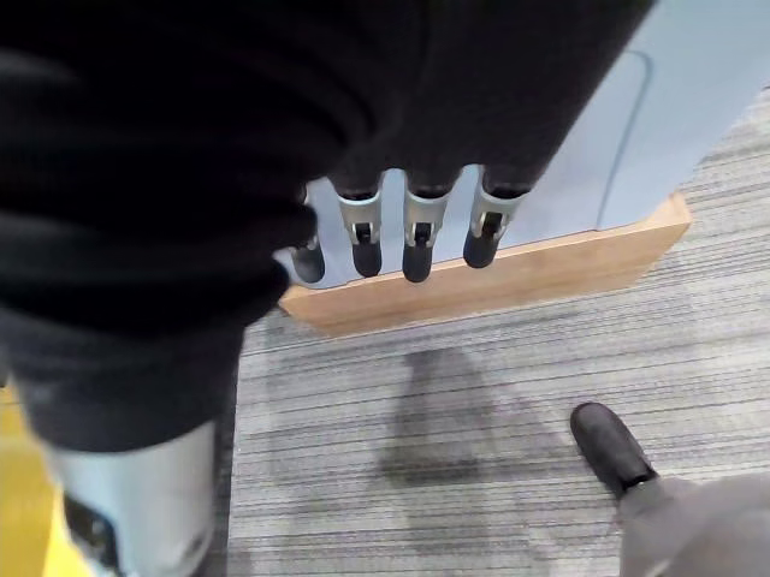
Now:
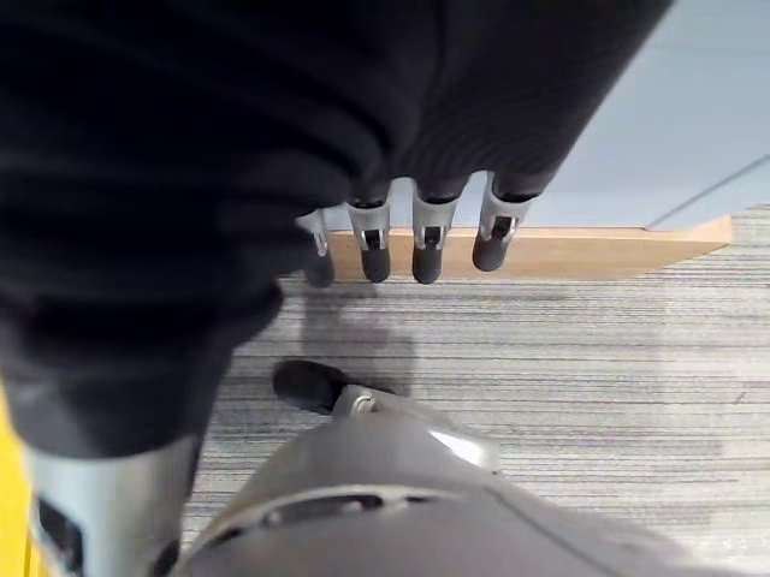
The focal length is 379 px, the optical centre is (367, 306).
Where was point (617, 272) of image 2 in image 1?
[614, 278]
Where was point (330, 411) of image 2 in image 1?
hidden
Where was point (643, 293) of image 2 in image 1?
[661, 295]
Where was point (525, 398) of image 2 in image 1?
[556, 417]
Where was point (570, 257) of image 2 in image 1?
[547, 271]
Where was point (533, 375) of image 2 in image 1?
[560, 393]
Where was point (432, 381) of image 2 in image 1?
[458, 411]
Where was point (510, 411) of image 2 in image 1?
[543, 432]
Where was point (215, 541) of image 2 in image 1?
on the gripper
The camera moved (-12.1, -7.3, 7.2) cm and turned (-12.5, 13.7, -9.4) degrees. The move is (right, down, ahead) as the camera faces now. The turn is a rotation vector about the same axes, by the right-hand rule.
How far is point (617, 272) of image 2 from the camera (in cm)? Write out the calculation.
Same point in image 1: (614, 278)
Lens distortion: small
Without the rotation = (614, 278) rotated by (12.5, -13.7, 9.4) degrees = (513, 231)
Shift in x = 513 - 617 = -104 px
Pixels from centre = 513 - 367 = 146 px
Depth = (focal length · move right - pixels from centre · move ahead) / shift = (379 · (-12.1) - 146 · 7.2) / (-104) = (-4585.9 - 1051.2) / (-104) = -5637.1 / (-104) = 54.2 cm
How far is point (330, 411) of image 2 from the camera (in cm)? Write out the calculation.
Same point in image 1: hidden, so can't triangulate
Depth by eye ≈ 53.5 cm
